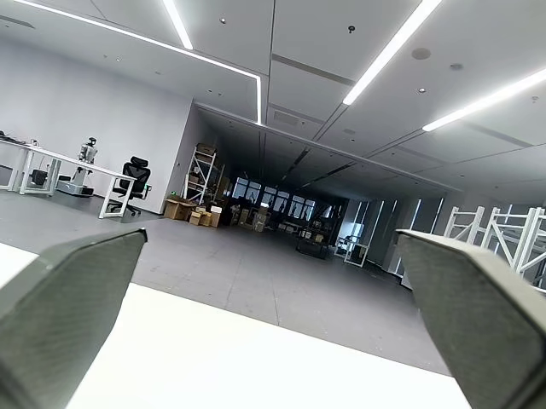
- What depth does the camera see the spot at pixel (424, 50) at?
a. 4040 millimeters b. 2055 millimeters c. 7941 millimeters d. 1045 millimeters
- b
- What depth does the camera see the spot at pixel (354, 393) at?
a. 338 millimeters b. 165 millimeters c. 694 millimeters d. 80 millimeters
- a
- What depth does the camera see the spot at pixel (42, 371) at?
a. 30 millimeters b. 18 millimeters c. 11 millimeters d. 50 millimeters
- d
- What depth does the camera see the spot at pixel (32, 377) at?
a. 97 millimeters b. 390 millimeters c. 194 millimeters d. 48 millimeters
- d
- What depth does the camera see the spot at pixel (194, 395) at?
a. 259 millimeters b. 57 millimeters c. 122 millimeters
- a
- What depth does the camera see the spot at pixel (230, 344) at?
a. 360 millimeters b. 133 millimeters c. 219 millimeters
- a
